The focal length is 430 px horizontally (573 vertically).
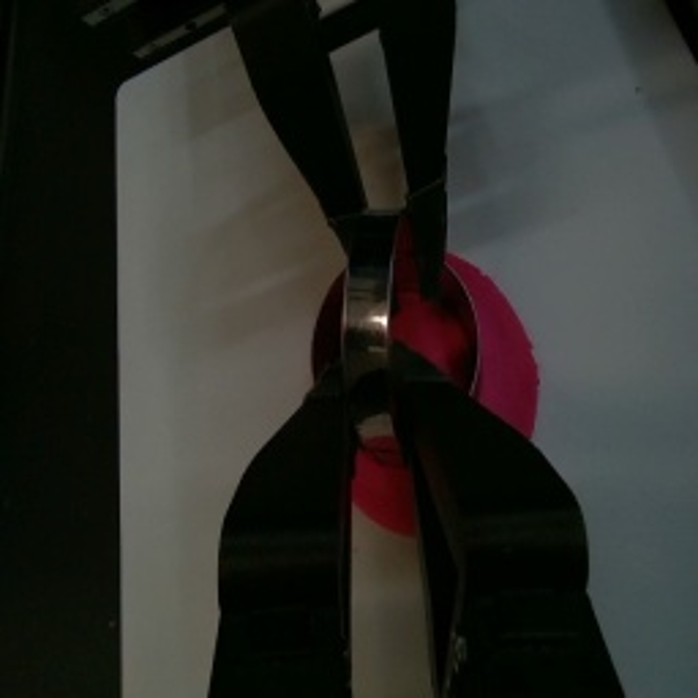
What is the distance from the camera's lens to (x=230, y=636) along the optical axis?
0.068m

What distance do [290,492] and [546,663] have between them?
47mm

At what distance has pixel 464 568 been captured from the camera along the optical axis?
0.071 m

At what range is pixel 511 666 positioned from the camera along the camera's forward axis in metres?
0.064

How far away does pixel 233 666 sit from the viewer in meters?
0.065

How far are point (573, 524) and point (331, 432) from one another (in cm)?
5.3

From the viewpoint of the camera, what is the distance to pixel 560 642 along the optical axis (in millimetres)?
66

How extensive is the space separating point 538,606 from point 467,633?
1.2 centimetres

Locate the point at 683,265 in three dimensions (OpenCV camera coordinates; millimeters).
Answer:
(149, -28, 188)

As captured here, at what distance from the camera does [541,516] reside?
7.2cm

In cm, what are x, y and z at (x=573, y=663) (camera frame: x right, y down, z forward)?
(3.4, 3.5, 6.3)

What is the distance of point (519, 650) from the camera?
0.065 metres

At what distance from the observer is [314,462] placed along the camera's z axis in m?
0.091

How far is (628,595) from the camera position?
0.174 meters

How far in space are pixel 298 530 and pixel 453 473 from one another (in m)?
0.032

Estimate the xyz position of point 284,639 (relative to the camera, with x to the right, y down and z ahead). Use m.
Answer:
(-0.010, 0.035, 0.068)

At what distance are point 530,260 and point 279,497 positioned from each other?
16.6 cm
